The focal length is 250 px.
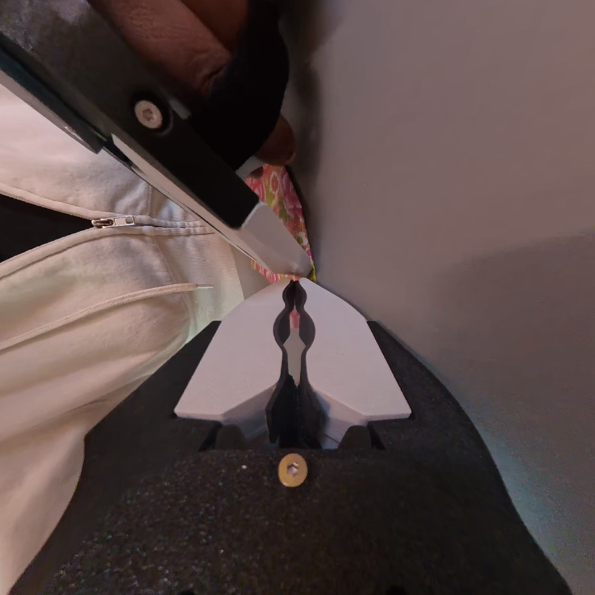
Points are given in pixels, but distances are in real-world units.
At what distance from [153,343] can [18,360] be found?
9.1cm

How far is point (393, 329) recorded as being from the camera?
0.318ft

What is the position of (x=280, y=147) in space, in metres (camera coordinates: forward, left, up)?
(0.095, 0.006, 0.057)

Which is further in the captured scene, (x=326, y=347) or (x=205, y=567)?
(x=326, y=347)

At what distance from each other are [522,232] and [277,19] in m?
0.09

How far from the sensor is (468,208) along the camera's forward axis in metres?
0.06

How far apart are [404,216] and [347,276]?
39mm

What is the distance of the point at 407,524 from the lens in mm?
43

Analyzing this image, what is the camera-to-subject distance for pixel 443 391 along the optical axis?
71 millimetres

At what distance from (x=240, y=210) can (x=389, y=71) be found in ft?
0.19

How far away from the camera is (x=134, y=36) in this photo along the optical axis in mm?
63

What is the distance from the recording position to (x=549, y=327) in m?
0.06

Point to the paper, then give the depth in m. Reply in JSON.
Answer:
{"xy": [286, 206], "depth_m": 0.126}

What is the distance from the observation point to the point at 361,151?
0.284 feet

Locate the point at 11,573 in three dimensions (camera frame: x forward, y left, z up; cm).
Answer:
(19.8, 22.6, -21.8)

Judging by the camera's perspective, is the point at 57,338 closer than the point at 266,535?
No

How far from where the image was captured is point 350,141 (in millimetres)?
90

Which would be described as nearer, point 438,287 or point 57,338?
point 438,287
